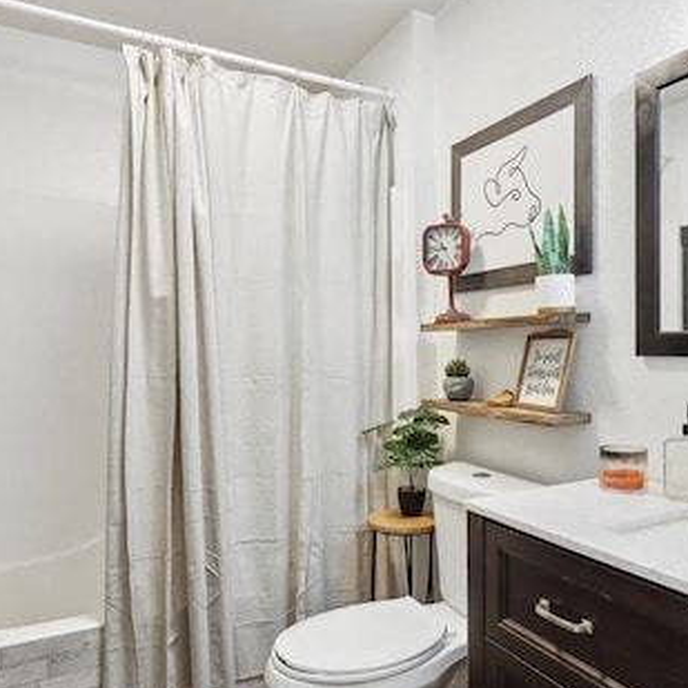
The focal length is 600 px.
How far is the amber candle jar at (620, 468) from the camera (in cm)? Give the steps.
Edge pixels: (598, 468), (647, 468)
Actual size: about 11.3 cm
Apparent size = 647 - 598 = 49 px
Distance = focal length * actual size / apparent size = 600 * 11.3 / 49 = 138.4 cm
